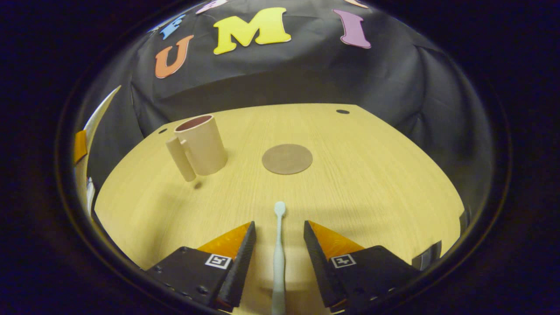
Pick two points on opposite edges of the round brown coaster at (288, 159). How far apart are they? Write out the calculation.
Physical size: about 9.6 cm
Edge pixels: (261, 159), (312, 159)
Size in pixels = 312 - 261 = 51 px
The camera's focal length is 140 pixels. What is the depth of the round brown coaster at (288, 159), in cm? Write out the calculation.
Depth = focal length * physical size / size in pixels = 140 * 9.6 / 51 = 26.4 cm
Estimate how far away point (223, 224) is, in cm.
15.1
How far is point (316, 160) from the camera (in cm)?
25.5
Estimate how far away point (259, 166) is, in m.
0.251
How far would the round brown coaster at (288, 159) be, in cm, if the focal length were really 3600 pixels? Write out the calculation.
Depth = focal length * physical size / size in pixels = 3600 * 9.6 / 51 = 677.6 cm
